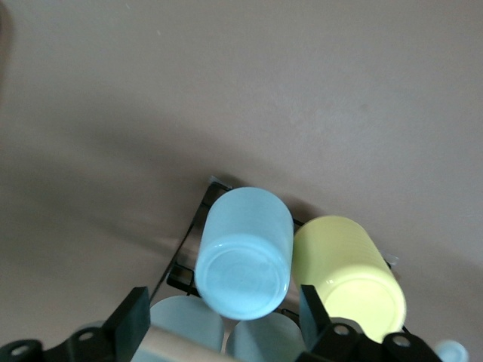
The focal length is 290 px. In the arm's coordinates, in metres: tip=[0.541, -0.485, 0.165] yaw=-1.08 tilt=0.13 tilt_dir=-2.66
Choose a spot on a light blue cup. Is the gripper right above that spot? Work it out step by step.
Light blue cup: at (242, 271)
Going straight down, the gripper lands at: (228, 267)
Gap right in the picture ≈ 0.009 m
Gap up in the picture ≈ -0.002 m
Picture right, in the arm's axes = (cos(yaw), sin(yaw)) = (cos(-1.08), sin(-1.08)) = (0.471, -0.882)
Picture up, in the arm's axes = (-sin(yaw), cos(yaw)) = (0.882, 0.471)
Move = gap right × picture right + gap up × picture up = 0.009 × (0.471, -0.882) + (-0.002) × (0.882, 0.471) = (0.002, -0.009) m
Target = tip + move = (0.541, -0.485) + (0.002, -0.009) = (0.543, -0.494) m
Length of the move = √(0.002² + (-0.009)²) = 0.009 m
Lined up (within 0.02 m)? 0.009 < 0.02, so yes
